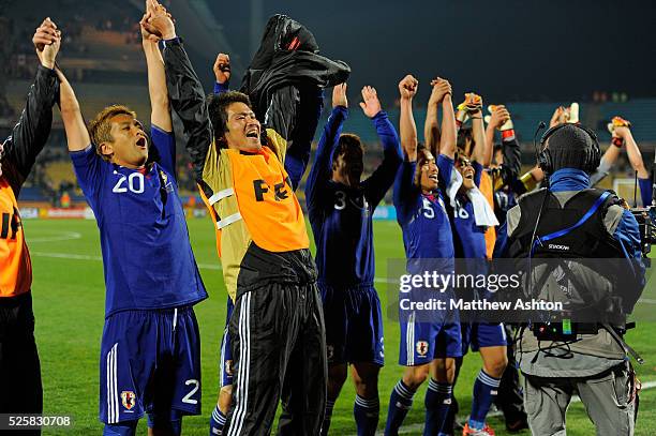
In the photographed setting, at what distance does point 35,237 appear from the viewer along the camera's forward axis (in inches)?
2062

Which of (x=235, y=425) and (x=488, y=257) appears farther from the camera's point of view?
(x=488, y=257)

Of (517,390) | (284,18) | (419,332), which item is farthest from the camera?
(517,390)

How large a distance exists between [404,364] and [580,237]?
3.96m

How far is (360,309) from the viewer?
1140cm

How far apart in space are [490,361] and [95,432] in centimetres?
296

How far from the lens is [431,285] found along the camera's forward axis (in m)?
11.9

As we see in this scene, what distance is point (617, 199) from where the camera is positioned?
7.66 m

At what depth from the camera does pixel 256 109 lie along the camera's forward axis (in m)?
9.77

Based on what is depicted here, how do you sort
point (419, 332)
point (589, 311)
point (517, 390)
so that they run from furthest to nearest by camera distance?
1. point (517, 390)
2. point (419, 332)
3. point (589, 311)

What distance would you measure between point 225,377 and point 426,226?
6.91 feet

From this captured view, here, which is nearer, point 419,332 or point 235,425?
point 235,425

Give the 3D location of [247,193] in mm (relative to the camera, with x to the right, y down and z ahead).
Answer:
(-383, -117, 8211)

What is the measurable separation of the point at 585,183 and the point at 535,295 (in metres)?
0.56

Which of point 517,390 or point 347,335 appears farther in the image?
point 517,390

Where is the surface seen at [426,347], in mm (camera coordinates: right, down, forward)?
(652, 862, 11523)

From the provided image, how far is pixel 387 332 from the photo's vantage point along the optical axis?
22625 millimetres

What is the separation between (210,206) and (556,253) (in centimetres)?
190

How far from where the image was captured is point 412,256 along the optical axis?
1228cm

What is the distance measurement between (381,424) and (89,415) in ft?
7.63

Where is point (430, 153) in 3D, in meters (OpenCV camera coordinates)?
(0.73, -0.46, 12.38)

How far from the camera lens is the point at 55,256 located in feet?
133

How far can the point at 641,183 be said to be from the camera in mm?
14500
